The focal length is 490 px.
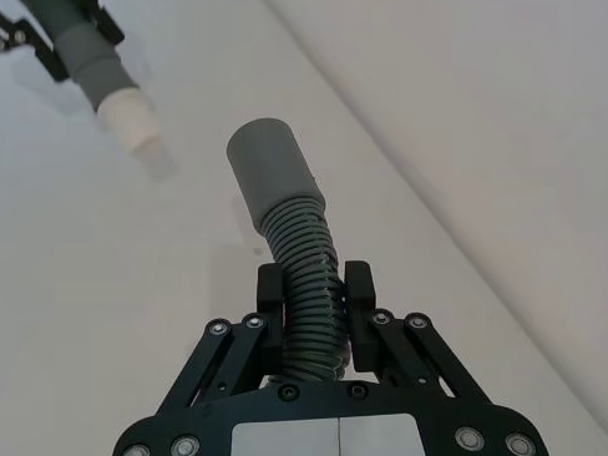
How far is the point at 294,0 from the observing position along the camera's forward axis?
44.6 centimetres

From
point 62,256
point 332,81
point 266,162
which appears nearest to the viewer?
point 266,162

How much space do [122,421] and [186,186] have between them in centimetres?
15.7

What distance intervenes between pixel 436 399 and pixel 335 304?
54mm

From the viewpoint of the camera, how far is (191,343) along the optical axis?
0.906ft

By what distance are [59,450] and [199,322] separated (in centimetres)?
9.4

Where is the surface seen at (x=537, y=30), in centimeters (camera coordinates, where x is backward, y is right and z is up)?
(-28.5, 13.6, 11.5)

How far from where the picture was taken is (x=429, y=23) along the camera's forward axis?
1.122ft

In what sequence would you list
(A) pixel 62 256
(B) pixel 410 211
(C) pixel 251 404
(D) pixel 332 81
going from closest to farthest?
(C) pixel 251 404
(A) pixel 62 256
(B) pixel 410 211
(D) pixel 332 81

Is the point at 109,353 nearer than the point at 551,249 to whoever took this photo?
Yes

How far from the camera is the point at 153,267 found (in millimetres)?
296

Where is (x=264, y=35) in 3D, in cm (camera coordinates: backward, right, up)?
(-45.5, -3.7, 18.0)

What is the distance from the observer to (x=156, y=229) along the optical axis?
31.1 centimetres

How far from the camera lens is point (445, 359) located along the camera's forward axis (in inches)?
5.47

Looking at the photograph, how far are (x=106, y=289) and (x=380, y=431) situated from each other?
0.723 ft

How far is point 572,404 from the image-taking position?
31.8cm

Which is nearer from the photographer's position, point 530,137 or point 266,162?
point 266,162

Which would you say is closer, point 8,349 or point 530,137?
point 8,349

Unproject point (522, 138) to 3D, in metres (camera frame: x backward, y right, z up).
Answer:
(-0.319, 0.142, 0.058)

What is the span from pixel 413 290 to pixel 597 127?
14.8 centimetres

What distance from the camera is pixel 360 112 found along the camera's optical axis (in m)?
0.425

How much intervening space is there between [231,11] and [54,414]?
0.378 meters

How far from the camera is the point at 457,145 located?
1.186 ft
